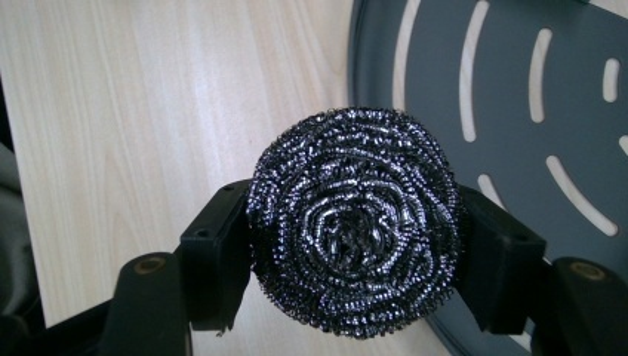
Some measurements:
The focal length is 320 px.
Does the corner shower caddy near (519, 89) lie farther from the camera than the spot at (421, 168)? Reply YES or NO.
YES.

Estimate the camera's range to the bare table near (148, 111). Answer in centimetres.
21.9

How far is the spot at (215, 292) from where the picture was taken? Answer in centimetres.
6.7

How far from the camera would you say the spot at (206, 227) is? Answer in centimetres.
6.9

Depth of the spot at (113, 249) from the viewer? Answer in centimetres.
21.9

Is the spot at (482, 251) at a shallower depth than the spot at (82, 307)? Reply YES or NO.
YES.

